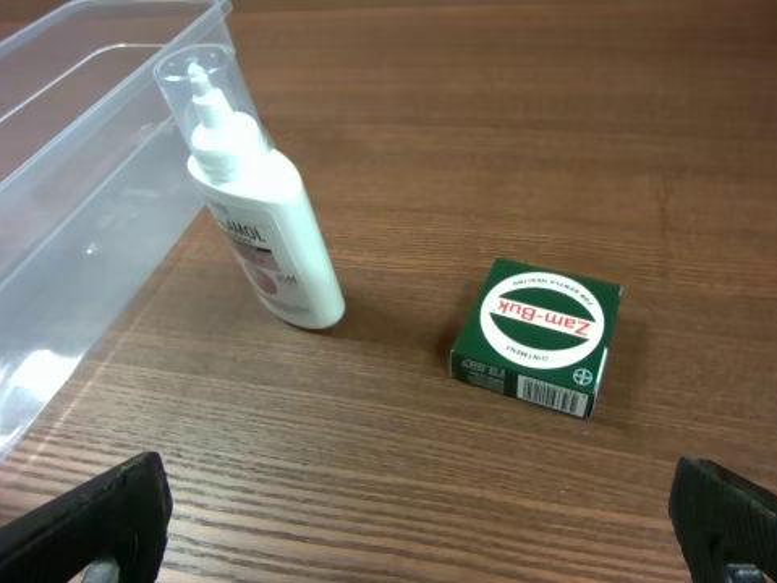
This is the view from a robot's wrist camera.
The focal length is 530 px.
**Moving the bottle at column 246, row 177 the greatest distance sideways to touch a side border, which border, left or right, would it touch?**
Right

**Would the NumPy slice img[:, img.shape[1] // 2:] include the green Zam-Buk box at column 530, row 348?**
Yes

